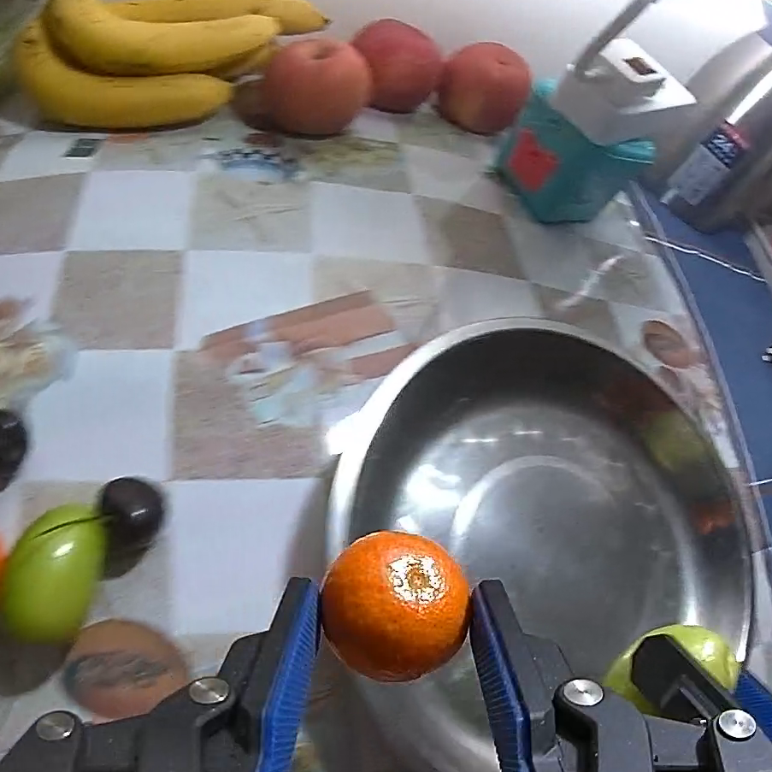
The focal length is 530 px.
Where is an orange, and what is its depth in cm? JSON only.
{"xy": [396, 598], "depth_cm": 11.4}
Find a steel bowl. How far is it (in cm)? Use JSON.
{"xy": [519, 444], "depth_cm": 25.9}
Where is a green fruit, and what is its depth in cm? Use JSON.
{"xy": [54, 568], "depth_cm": 14.7}
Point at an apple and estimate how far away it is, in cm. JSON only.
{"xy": [486, 81], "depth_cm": 32.1}
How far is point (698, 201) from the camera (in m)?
0.410
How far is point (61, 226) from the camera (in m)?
0.223
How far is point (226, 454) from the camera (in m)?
0.212
